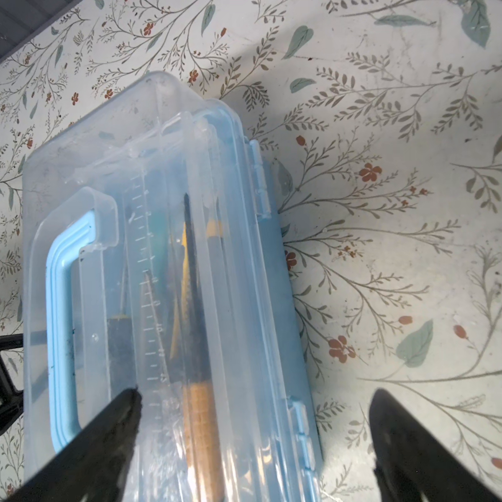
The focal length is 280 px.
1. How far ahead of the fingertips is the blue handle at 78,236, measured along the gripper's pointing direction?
Around 8.8 centimeters to go.
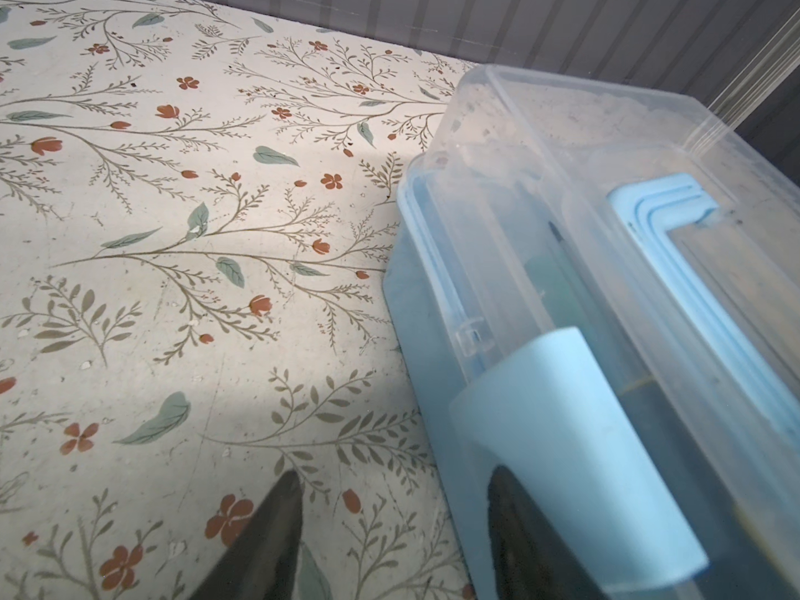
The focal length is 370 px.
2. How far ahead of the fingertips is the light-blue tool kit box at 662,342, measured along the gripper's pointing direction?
Around 1.3 centimeters to go.
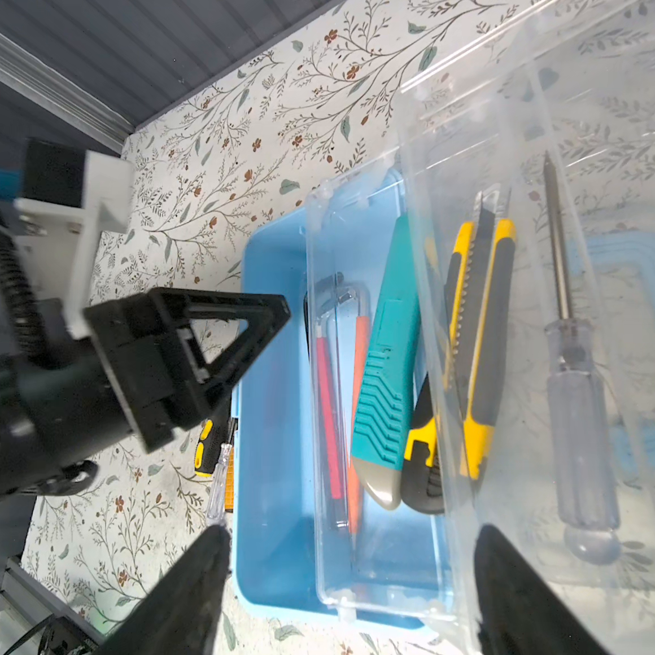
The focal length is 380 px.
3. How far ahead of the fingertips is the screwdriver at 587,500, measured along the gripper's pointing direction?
Around 2.5 centimeters to go.
